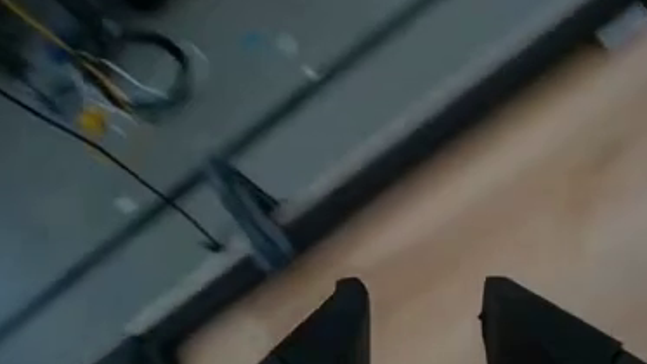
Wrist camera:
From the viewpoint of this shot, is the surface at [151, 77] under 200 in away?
Yes
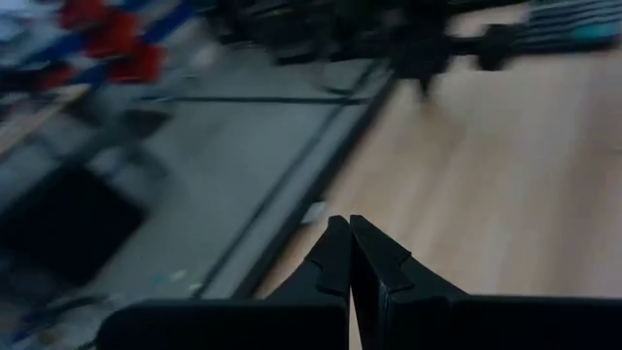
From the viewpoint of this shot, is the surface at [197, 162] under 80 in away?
No
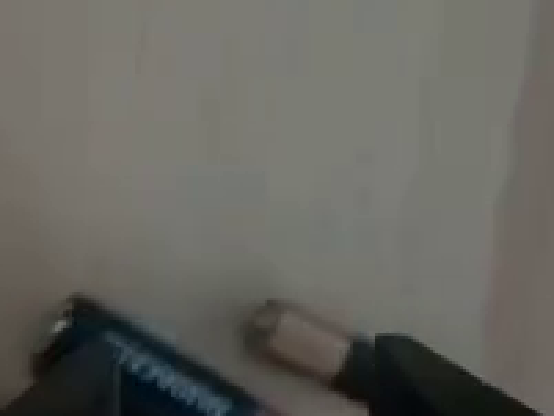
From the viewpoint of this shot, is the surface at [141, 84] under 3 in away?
No
